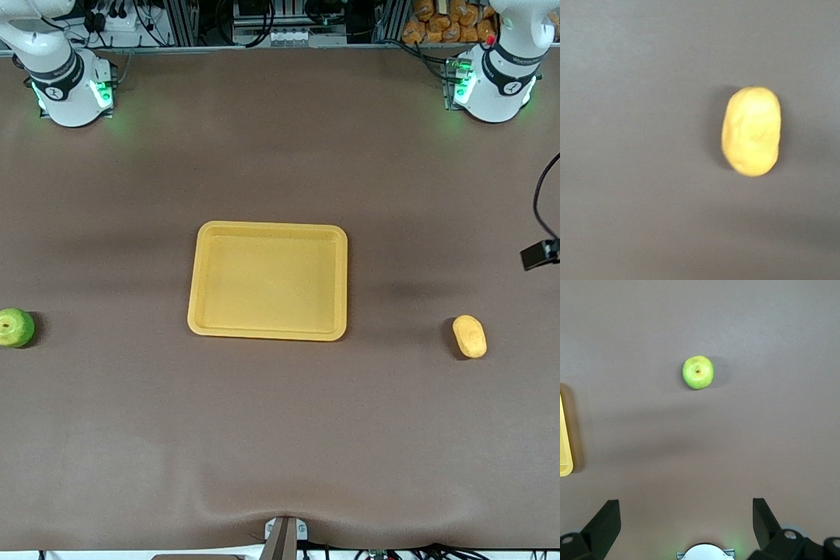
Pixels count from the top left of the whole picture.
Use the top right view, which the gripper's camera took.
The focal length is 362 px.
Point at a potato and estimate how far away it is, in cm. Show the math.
Location: (753, 131)
Edge pixels: (748, 175), (754, 86)
Size in the image = √((754 - 748)² + (175 - 86)²) = 89 px
Real size ≈ 9.0 cm
Depth = focal length × real size / size in the image = 362 × 9.0 / 89 = 36.6 cm
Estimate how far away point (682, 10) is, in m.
0.372
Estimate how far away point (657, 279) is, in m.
0.453
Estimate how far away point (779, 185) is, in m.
0.418
